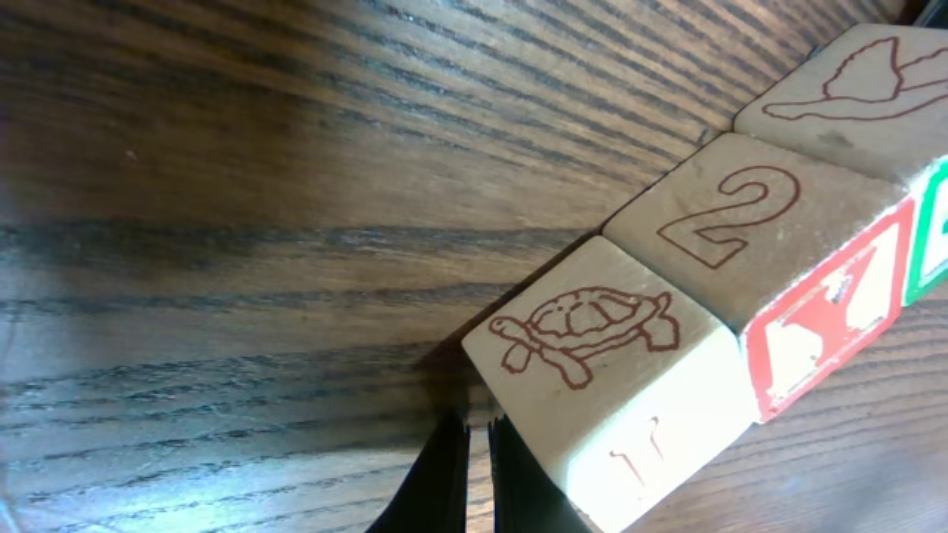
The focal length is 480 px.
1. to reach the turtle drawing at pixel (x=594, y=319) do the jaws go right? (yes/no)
yes
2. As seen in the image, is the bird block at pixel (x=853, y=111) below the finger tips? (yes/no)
no
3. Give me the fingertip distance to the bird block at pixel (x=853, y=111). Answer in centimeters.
8.9 centimeters
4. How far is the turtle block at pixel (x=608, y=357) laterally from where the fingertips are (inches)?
right 0.8 inches
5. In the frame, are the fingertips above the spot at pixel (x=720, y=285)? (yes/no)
no
